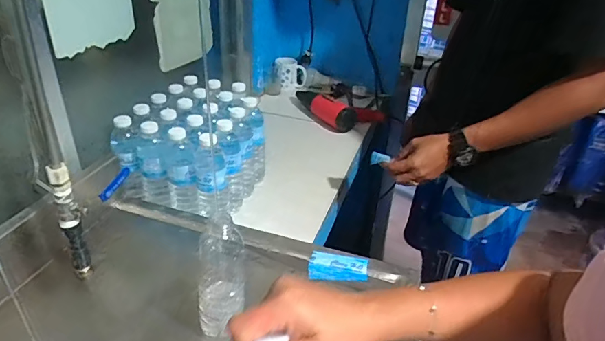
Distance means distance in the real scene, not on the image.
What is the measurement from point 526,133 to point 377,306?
59.4 centimetres

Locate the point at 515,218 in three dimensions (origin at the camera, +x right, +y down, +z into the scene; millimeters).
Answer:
(489, 110, 980)

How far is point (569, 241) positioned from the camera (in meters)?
2.217

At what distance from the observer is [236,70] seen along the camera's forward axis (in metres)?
1.446

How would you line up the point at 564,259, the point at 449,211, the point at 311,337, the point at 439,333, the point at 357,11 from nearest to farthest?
the point at 311,337 < the point at 439,333 < the point at 449,211 < the point at 357,11 < the point at 564,259

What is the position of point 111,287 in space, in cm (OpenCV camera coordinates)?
(-35.1, 21.5, 78.1)

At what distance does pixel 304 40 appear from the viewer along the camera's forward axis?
1473 millimetres

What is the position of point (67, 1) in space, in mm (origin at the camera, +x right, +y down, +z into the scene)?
(-392, -282, 712)

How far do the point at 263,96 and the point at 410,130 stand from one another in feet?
1.782

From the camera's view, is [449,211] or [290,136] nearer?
[449,211]

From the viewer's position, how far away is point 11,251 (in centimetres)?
67.7

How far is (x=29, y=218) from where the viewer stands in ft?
2.237

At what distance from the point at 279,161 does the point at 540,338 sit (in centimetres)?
77.3

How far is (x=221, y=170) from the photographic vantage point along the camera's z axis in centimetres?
81.7

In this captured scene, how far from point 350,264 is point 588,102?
500mm

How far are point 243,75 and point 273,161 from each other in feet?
1.600

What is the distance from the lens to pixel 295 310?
314 millimetres

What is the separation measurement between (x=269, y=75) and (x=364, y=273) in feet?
2.997

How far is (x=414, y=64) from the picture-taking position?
1.339 meters

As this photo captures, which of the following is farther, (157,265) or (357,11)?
(357,11)

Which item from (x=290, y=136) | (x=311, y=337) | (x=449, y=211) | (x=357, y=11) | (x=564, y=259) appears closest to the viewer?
(x=311, y=337)

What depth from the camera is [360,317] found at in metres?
0.333

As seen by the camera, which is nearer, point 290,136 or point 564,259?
point 290,136
